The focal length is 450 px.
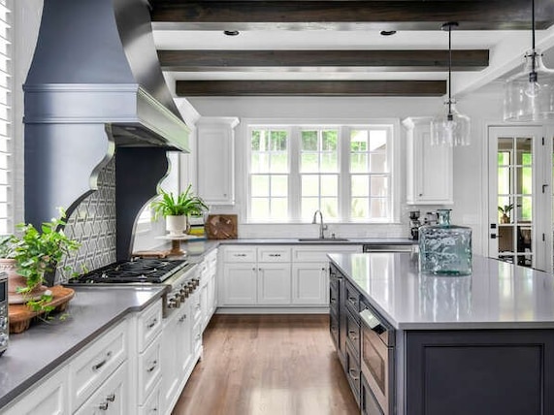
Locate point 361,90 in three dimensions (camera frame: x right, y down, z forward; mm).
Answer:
(1041, -1441, 5567)

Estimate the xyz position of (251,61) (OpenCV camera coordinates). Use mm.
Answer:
(-248, -1438, 4454)

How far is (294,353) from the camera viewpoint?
3.99 m

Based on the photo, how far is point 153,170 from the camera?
3.22m

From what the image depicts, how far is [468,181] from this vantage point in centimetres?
593

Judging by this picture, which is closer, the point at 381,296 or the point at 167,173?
the point at 381,296

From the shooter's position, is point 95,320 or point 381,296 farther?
point 381,296

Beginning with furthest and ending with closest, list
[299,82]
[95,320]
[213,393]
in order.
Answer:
[299,82] > [213,393] > [95,320]

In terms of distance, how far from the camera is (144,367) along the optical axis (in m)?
2.10

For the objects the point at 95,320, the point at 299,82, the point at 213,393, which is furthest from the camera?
the point at 299,82

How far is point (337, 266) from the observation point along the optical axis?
340 centimetres

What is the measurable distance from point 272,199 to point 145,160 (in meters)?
2.97

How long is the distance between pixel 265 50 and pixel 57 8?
2.50m

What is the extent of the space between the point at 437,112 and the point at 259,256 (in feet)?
9.87

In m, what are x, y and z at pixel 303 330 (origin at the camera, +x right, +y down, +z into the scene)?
(0.28, 1.29, 4.75)

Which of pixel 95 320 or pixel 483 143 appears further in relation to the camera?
pixel 483 143

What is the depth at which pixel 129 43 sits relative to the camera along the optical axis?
2.37 m

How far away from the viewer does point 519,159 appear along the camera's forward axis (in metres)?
5.87

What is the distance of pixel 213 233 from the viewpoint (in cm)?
586

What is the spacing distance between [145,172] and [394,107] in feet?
12.6

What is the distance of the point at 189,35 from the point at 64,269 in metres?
2.97

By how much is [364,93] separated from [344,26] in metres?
2.25

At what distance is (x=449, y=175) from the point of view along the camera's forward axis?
18.5 ft
